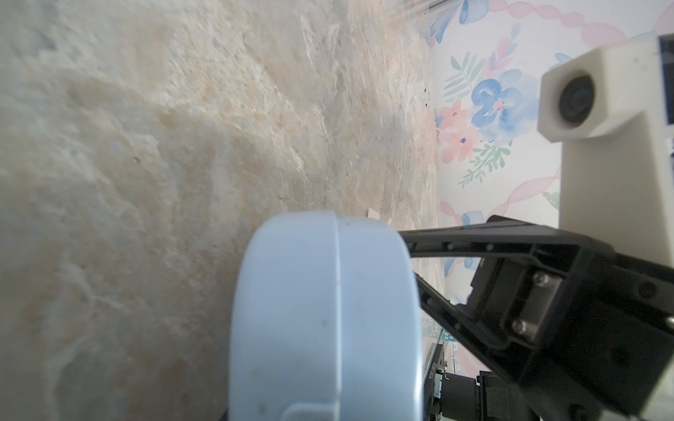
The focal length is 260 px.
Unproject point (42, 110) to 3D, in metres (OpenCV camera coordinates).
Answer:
(-0.073, -0.023, 0.062)

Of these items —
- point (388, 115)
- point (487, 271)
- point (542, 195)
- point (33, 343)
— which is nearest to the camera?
point (33, 343)

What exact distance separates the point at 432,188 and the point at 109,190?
566 mm

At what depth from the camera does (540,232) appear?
4.49 inches

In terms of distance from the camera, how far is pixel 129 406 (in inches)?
2.78

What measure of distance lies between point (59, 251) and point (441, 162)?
2.464ft

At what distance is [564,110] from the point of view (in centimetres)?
13.3

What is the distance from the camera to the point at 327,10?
20.1 centimetres

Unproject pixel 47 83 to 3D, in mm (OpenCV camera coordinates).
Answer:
(-73, -30, 63)

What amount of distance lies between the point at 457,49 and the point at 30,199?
33.10 inches

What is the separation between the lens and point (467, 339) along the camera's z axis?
0.119 m

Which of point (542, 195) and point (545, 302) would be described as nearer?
point (545, 302)

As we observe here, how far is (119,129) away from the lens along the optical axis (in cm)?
7.6

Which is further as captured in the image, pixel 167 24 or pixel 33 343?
pixel 167 24

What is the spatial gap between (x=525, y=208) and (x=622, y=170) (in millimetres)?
613

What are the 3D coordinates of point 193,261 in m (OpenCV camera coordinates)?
(-0.053, 0.018, 0.092)

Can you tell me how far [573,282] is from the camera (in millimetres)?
105

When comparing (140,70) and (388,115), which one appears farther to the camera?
(388,115)

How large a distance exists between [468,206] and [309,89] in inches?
24.87

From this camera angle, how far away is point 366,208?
9.36 inches

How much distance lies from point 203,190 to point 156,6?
6.0cm

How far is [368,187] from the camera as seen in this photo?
9.70 inches

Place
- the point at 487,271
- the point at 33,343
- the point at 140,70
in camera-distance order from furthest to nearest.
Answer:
the point at 487,271 > the point at 140,70 > the point at 33,343
